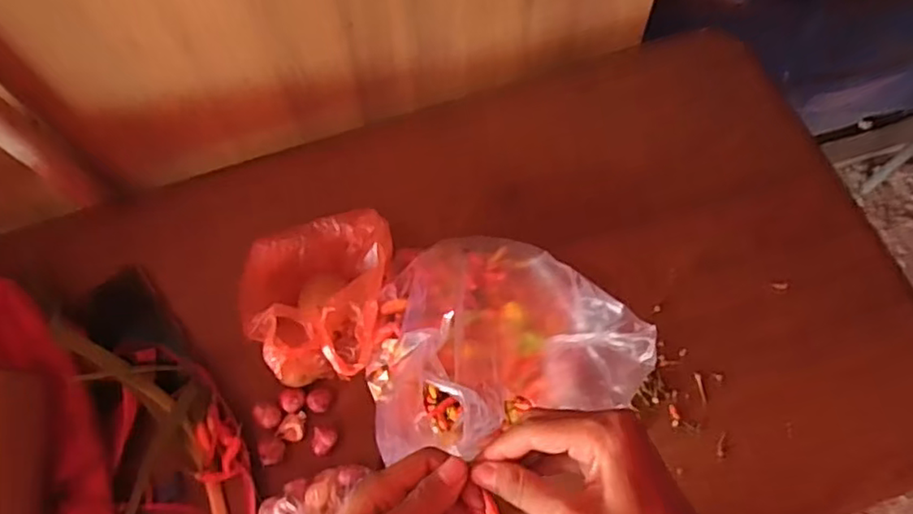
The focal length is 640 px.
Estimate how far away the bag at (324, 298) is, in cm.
66.7
